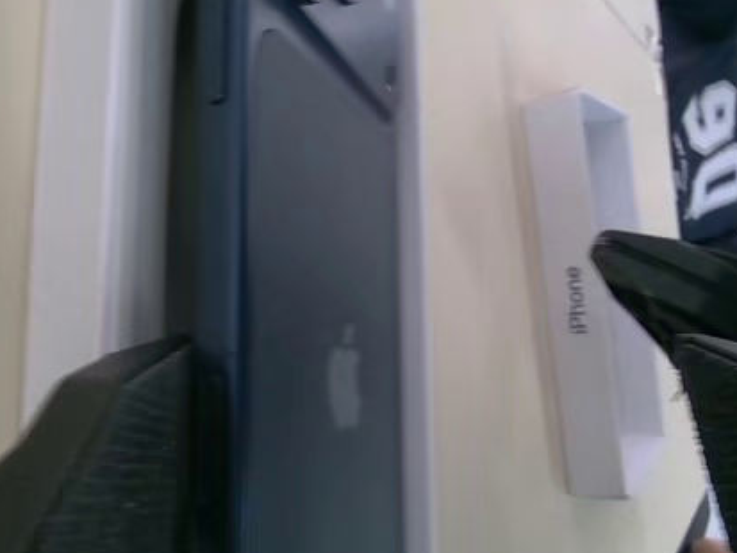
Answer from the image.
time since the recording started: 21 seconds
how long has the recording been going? 21 seconds
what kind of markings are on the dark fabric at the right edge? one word numbers
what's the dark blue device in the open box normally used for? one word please calling
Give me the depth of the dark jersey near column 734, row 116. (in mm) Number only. 1028
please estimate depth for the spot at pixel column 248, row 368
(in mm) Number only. 96
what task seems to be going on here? it looks like a phone is being packed into or taken out of its box.
